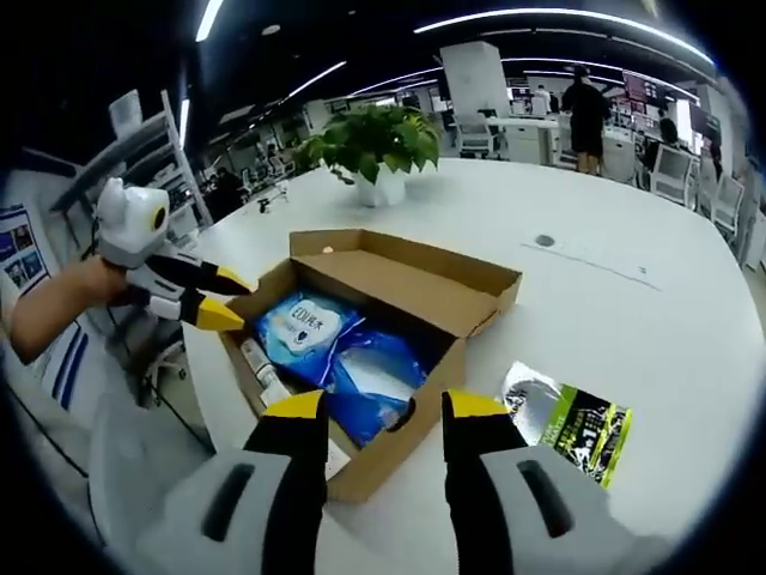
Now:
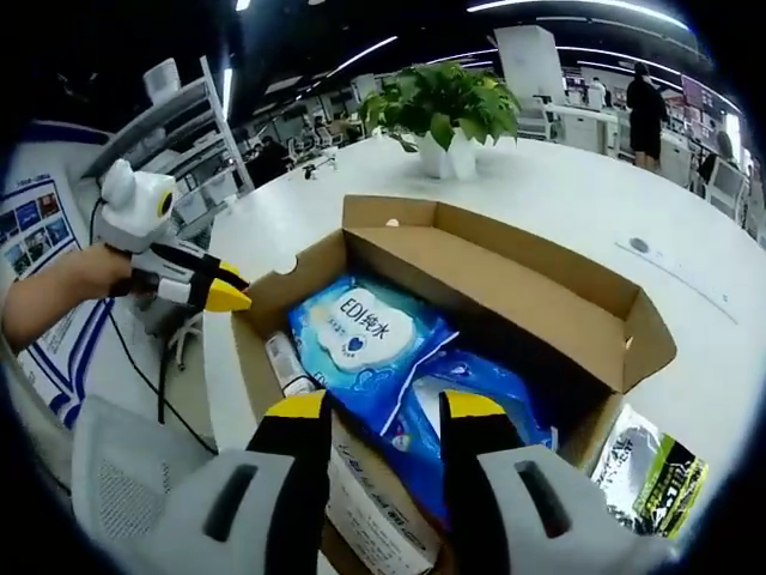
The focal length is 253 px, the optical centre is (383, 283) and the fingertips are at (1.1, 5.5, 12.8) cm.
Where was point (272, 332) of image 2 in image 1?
[244, 337]
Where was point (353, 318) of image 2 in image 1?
[301, 319]
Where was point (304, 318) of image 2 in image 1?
[267, 324]
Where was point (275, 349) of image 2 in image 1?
[248, 348]
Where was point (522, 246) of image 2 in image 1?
[422, 256]
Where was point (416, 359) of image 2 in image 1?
[337, 336]
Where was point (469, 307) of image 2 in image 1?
[374, 303]
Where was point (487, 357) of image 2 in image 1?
[385, 332]
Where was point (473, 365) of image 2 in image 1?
[376, 338]
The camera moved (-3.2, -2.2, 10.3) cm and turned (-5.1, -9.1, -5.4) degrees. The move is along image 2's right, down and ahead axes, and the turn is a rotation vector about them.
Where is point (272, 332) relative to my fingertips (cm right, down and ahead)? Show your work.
Same point in image 1: (244, 337)
Lens distortion: too large to triangulate
Estimated depth ≈ 26.8 cm
Right of the camera ≈ -12.9 cm
Down from the camera ≈ 5.7 cm
From the fingertips = (right, down, depth) - fingertips = (-12.9, 5.7, 26.8) - (1.1, 5.5, 12.8) = (-14.0, 0.2, 14.0) cm
Between the fingers? no
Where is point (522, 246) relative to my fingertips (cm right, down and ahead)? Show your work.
Same point in image 1: (422, 256)
Lens distortion: too large to triangulate
Estimated depth ≈ 25.9 cm
Right of the camera ≈ 16.1 cm
Down from the camera ≈ -4.3 cm
From the fingertips = (right, down, depth) - fingertips = (16.1, -4.3, 25.9) - (1.1, 5.5, 12.8) = (15.0, -9.8, 13.1) cm
Between the fingers? no
